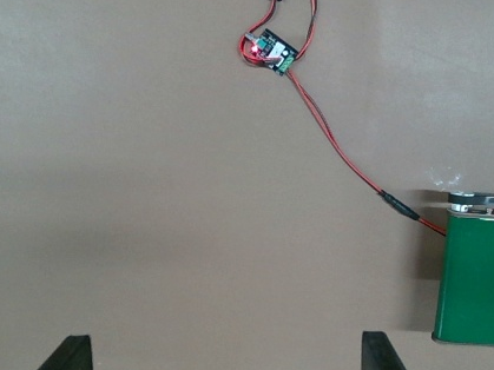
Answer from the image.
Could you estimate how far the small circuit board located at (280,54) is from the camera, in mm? 543 mm
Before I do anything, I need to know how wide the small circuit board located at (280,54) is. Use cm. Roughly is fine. 4 cm
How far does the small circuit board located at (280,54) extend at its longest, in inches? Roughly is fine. 2 in
